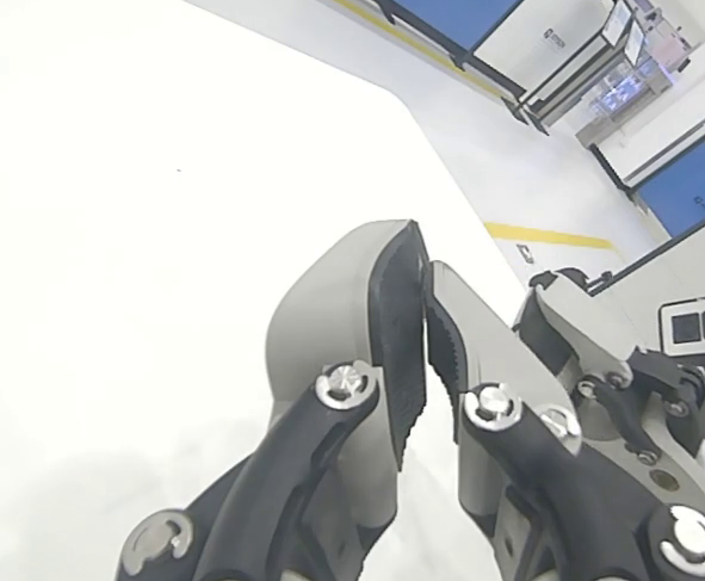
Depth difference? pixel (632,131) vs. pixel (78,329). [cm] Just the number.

321.6

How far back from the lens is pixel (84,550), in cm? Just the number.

23.2

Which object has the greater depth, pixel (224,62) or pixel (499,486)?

pixel (224,62)

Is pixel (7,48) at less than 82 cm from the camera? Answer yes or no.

Yes.

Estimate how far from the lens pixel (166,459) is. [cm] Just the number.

27.3

